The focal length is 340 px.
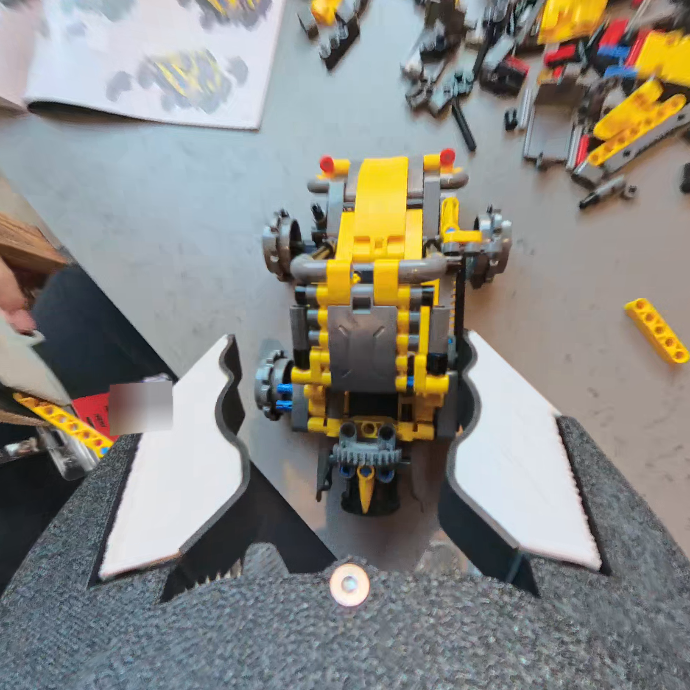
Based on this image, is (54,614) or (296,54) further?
(296,54)

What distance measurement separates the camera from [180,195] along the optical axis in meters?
0.243

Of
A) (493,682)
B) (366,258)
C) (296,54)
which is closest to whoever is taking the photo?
(493,682)

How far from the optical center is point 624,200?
0.196 meters

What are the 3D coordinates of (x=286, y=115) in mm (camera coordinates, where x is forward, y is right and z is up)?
(237, -38, 150)

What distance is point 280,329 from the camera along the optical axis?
220 mm

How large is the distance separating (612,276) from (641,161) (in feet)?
0.222

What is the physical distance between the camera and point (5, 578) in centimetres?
20.4

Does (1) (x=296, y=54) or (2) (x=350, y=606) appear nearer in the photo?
(2) (x=350, y=606)

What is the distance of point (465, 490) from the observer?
0.068 m

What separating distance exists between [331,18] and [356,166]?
5.37 inches

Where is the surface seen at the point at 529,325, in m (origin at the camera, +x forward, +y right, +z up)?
(0.197, 0.107, 0.010)

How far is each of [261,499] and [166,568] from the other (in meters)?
0.172

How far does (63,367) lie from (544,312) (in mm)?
330

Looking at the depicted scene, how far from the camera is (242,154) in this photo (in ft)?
0.784

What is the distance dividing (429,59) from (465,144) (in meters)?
0.060

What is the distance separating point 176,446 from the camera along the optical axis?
0.260 feet

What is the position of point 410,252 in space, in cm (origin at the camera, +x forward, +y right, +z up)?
(14.4, 2.7, 3.8)

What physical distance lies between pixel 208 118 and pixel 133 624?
283mm

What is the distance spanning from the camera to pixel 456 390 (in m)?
0.143

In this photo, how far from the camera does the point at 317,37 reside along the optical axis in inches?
9.45

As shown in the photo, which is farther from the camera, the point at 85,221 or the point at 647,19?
the point at 85,221

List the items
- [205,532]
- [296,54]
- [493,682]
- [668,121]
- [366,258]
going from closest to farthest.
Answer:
[493,682]
[205,532]
[366,258]
[668,121]
[296,54]
